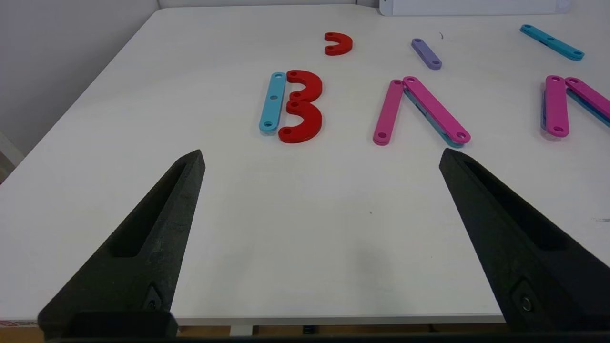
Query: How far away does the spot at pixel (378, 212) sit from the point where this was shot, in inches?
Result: It's roughly 10.4 in from the lens.
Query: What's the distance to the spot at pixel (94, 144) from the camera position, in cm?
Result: Around 33.4 cm.
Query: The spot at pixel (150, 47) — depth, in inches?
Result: It's 19.8 in away.
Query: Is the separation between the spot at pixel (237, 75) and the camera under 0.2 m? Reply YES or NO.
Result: NO
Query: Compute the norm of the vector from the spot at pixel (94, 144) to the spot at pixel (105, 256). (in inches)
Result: roughly 12.7 in
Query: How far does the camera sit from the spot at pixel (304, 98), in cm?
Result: About 37.3 cm.
